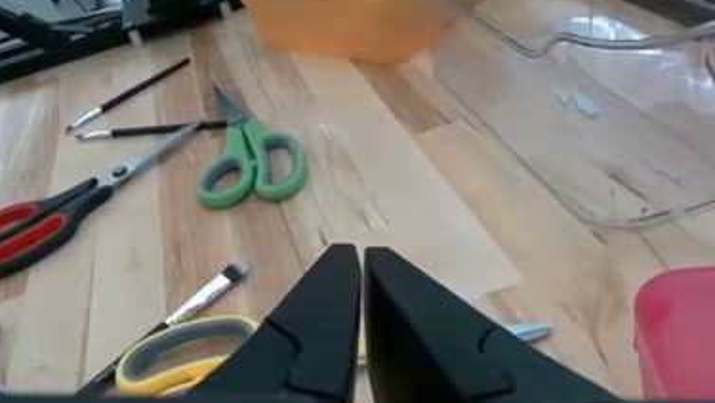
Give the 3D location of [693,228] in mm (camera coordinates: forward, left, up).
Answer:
(313, -161, -12)

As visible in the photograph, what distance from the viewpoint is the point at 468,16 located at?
1.836 ft

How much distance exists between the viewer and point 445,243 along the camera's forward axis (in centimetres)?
33.5

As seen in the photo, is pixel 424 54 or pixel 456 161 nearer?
pixel 456 161

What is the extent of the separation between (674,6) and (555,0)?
10.0 cm

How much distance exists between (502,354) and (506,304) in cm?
23.4

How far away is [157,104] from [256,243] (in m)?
0.246

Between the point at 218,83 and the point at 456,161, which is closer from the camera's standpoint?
the point at 456,161

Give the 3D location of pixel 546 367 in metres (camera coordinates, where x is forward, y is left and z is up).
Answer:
(0.067, -0.019, -0.017)

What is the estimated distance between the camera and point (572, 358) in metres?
0.268

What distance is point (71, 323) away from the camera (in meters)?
0.336

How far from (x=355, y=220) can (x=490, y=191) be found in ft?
0.258

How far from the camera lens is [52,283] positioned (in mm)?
368

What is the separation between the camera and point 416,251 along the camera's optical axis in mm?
335

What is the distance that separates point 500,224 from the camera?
1.115ft

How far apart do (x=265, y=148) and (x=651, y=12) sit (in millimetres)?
324

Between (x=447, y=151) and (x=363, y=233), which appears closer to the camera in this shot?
(x=363, y=233)

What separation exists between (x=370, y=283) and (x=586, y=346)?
206 mm

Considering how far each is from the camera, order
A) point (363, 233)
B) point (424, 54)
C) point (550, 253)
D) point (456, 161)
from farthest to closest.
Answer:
point (424, 54) > point (456, 161) > point (363, 233) > point (550, 253)

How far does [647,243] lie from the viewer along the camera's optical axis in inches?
12.22

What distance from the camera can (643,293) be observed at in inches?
8.33

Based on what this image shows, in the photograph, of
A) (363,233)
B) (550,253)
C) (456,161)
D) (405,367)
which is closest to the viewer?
(405,367)

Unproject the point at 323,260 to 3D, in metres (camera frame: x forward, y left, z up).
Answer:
(0.096, 0.005, -0.009)
